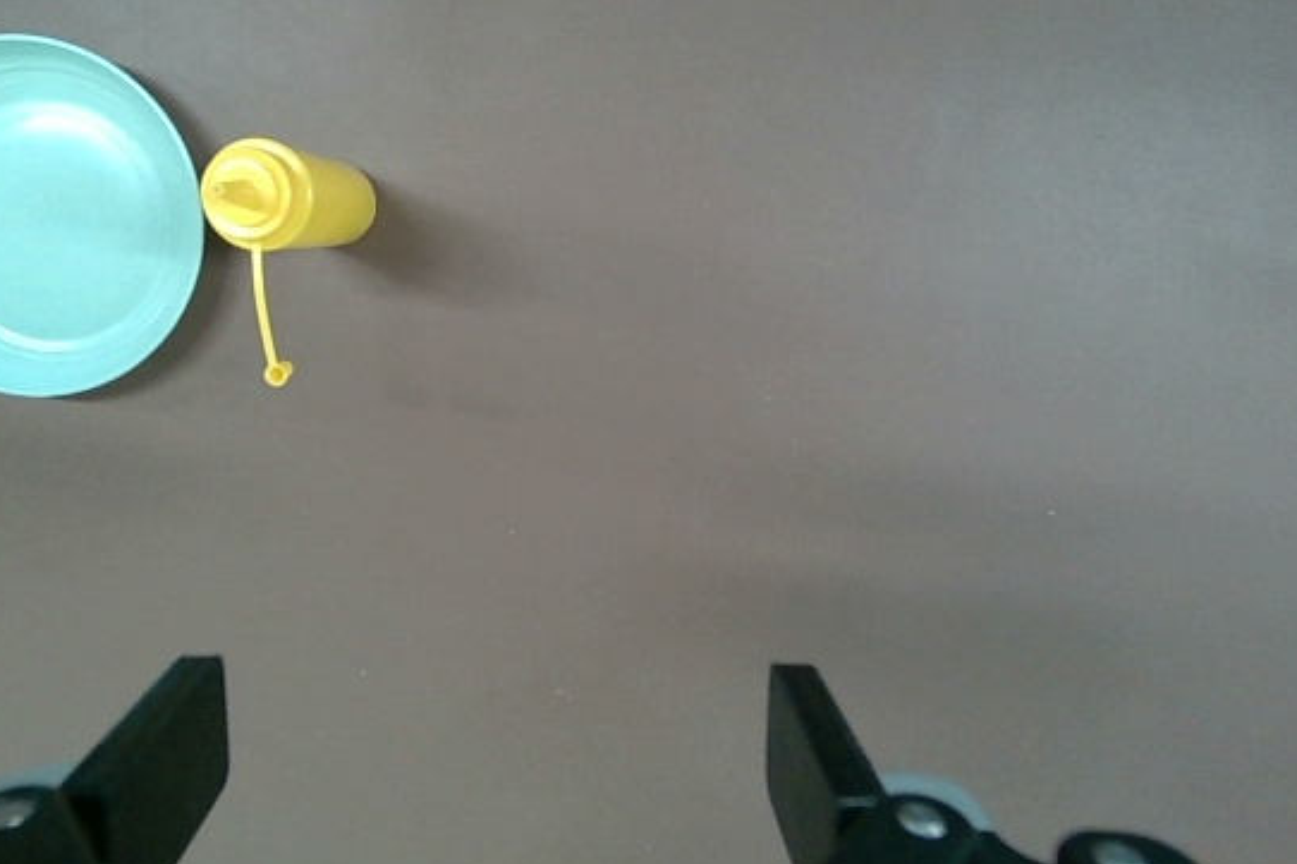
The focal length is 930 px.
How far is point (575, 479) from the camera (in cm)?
54.3
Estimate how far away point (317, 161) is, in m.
0.435
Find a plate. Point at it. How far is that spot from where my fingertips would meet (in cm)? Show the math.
Where the fingertips would meet: pixel (505, 683), depth: about 16.4 cm
Plate: pixel (25, 221), depth: about 52.8 cm
Forward = object depth - fingertip depth = 52.8 - 16.4 = 36.4 cm
Right of the fingertips: about -30.0 cm
Down from the fingertips: about -13.2 cm
Distance = sqrt(forward^2 + right^2 + down^2) = sqrt(36.4^2 + (-30.0)^2 + (-13.2)^2) = 49.0 cm
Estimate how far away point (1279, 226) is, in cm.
51.4
